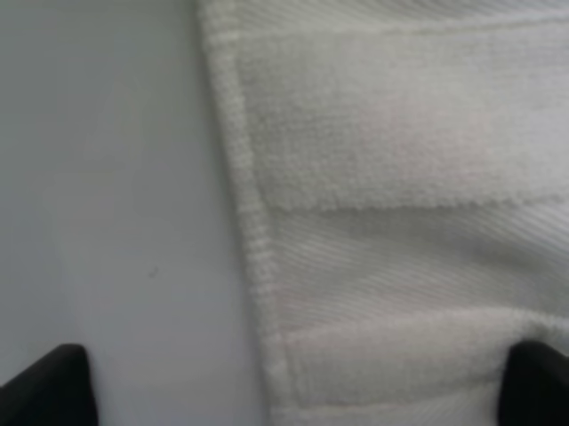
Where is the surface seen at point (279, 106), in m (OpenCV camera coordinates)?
(-0.001, -0.018, 0.088)

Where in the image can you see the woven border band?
[399, 240]

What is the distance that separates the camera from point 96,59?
0.284 ft

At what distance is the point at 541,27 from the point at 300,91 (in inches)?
1.48

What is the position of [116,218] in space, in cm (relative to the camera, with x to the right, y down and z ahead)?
(-3.1, 0.1, 9.8)

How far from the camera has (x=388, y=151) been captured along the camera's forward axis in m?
0.090

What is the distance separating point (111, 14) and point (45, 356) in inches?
2.47

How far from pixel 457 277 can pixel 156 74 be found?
64 millimetres

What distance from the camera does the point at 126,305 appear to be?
0.349 feet

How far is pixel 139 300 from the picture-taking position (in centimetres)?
10.6

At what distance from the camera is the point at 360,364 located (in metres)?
0.107

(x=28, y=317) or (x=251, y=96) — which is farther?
(x=28, y=317)

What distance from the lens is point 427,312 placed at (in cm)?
10.4

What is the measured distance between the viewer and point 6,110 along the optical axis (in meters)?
0.090

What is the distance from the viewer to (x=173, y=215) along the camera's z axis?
9.8cm
